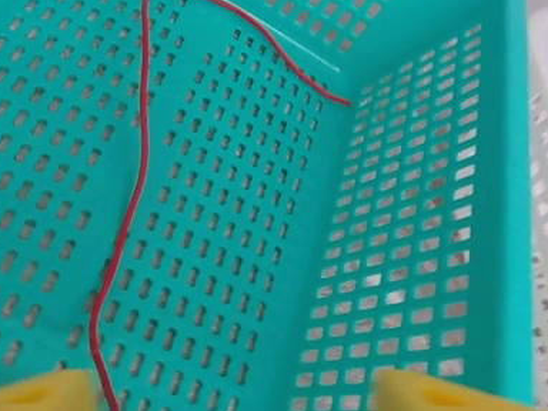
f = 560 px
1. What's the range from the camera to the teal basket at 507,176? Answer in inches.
9 inches.
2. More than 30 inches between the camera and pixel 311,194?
No.
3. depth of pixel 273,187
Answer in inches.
12 inches.
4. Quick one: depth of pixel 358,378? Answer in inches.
9 inches.
